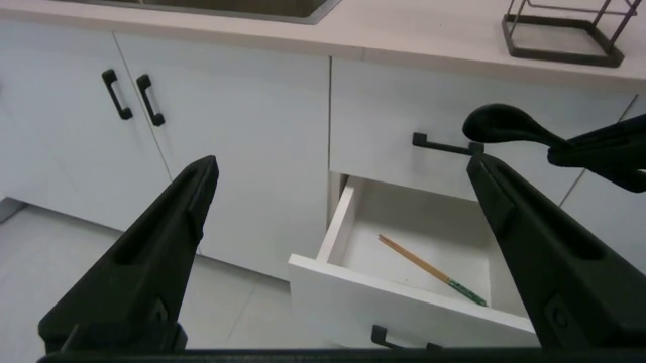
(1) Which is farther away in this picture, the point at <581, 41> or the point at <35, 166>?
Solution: The point at <35, 166>.
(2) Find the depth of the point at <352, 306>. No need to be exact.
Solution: 0.48 m.
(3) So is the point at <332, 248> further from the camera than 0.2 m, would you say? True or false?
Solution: True.
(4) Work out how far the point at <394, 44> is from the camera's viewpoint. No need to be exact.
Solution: 0.44 m.
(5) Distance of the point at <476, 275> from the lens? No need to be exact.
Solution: 0.64 m.
